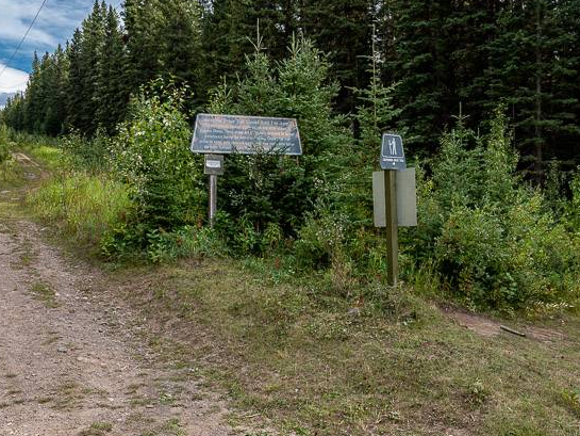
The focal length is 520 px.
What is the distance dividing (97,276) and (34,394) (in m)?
5.45

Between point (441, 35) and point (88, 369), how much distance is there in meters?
20.2

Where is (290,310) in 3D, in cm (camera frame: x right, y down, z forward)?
(1, 125, 701)

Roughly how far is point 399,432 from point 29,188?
2422cm

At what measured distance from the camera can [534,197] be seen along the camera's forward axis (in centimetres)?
1162

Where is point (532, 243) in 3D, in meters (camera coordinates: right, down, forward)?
(5.06, 0.53, 10.27)

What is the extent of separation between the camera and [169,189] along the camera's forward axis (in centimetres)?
1141

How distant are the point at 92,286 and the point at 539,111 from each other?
17462 mm

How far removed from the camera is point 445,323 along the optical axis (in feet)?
23.2

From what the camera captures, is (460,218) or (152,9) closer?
(460,218)

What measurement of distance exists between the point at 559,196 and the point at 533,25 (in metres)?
6.91

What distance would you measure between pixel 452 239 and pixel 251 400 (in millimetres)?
5659

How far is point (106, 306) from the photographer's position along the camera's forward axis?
28.2 feet

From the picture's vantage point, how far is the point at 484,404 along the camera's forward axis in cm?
455

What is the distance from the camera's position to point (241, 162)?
1142 centimetres

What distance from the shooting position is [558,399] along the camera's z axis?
4.93m

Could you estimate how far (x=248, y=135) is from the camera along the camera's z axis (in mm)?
11324

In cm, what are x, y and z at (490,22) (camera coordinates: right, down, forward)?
(844, -823, 2105)

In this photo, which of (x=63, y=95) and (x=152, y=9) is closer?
(x=152, y=9)

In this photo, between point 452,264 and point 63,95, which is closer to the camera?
point 452,264

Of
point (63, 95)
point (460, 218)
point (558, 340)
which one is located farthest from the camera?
point (63, 95)

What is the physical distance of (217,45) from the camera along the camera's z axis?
3398cm

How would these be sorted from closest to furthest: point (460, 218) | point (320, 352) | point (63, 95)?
point (320, 352) < point (460, 218) < point (63, 95)
